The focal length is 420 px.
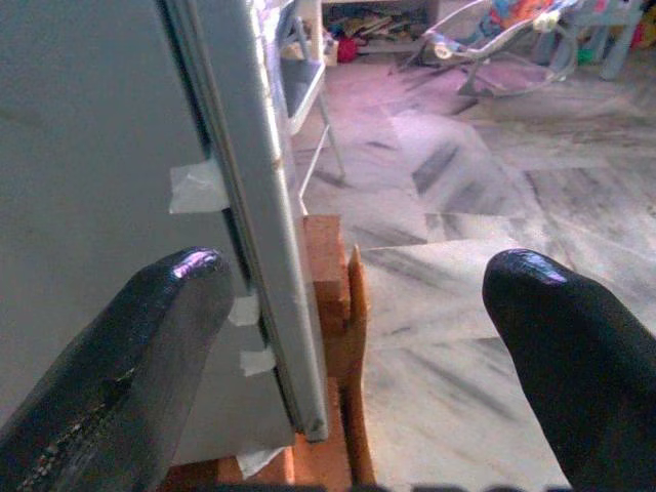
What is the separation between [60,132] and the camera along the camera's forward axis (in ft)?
0.721

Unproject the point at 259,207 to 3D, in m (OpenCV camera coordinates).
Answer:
(-0.047, -0.025, 0.275)

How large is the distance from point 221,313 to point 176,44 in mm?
158

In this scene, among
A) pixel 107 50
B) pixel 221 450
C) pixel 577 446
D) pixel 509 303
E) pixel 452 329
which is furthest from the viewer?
pixel 452 329

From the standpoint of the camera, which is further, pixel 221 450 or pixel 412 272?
pixel 412 272

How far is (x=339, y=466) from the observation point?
2.244ft

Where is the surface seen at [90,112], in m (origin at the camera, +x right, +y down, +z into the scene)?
(-0.124, -0.069, 0.214)

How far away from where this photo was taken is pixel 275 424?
50.8cm

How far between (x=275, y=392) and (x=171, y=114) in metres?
0.319

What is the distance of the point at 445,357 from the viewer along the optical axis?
0.901m

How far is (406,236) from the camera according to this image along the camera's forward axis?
46.34 inches

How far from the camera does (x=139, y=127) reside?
0.225 meters

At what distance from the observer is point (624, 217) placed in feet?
3.932

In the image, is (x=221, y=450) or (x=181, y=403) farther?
(x=221, y=450)

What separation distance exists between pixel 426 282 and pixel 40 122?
935mm

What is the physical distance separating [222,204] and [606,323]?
0.236 m

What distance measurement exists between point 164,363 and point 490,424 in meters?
0.863

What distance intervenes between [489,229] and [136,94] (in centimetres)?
111.4

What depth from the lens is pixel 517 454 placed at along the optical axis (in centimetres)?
75.7

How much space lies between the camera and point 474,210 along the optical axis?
1248 mm

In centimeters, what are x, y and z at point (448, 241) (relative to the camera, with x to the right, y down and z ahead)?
(32.3, -1.1, 115.5)

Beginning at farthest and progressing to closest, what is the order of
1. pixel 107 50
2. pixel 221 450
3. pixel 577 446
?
pixel 221 450 → pixel 107 50 → pixel 577 446
